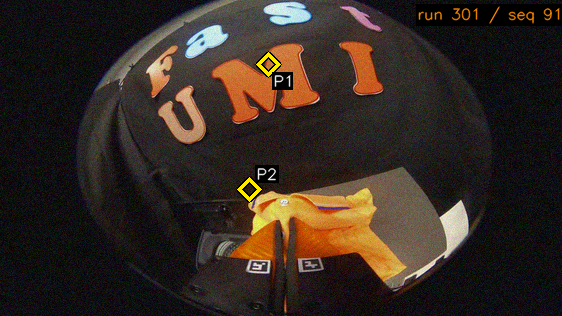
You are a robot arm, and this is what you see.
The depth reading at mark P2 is 0.83m.
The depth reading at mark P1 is 0.40m.
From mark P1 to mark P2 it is 0.75m.
